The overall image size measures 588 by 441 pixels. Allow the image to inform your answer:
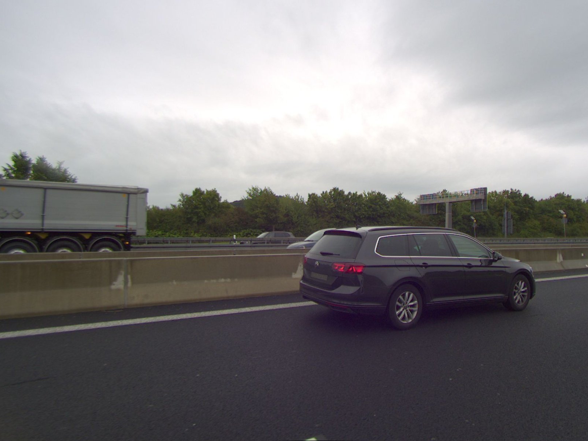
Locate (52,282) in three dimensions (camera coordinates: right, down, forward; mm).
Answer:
(-3832, 951, 6029)

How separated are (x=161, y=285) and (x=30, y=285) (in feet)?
6.22

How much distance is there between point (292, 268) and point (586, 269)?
12.8 m

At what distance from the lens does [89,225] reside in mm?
14079

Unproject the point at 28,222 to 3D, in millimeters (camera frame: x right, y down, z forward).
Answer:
(-9187, 75, 13270)

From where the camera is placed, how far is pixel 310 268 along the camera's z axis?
4.56 metres

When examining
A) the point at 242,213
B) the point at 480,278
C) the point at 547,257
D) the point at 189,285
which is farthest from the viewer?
the point at 242,213

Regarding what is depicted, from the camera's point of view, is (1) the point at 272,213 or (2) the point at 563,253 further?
(1) the point at 272,213

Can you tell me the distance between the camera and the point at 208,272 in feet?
23.3

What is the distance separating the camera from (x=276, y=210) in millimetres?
55678

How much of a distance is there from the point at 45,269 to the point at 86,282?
0.60 metres

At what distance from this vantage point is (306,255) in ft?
15.0

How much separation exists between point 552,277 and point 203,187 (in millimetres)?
72767

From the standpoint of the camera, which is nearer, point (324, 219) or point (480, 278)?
point (480, 278)

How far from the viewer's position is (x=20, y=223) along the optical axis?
13.2 m

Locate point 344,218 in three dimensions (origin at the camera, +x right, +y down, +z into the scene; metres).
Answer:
(11.00, -0.35, 78.32)

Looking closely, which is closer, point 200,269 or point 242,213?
point 200,269

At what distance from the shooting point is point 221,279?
23.7 feet

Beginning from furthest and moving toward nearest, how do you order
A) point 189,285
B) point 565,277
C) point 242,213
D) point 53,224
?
point 242,213 > point 53,224 > point 565,277 > point 189,285

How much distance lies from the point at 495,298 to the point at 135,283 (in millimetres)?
6345

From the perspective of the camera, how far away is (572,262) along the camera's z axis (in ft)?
42.7

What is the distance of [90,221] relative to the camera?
1405 cm

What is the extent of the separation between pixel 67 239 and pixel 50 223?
80 cm
